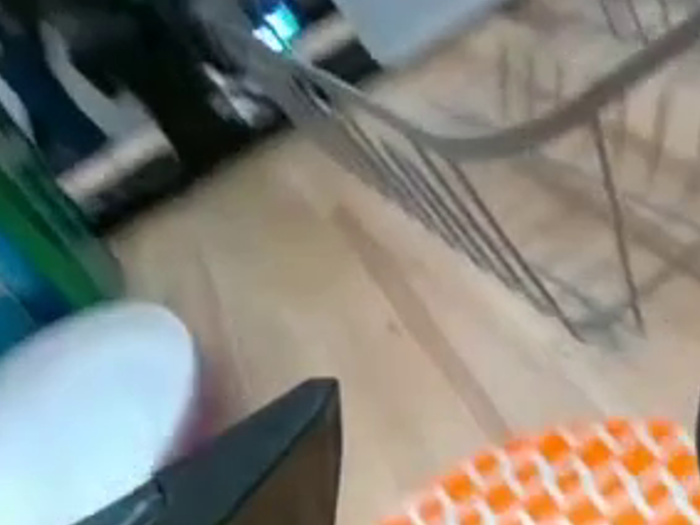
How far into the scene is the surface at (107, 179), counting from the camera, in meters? 0.735 meters
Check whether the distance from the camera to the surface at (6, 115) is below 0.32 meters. no
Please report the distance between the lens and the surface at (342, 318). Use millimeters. 457 millimeters
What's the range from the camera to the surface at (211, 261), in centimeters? 58.2 centimeters
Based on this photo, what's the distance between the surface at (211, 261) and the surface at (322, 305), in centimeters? 13.5 centimeters
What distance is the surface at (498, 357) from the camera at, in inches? 14.8 inches
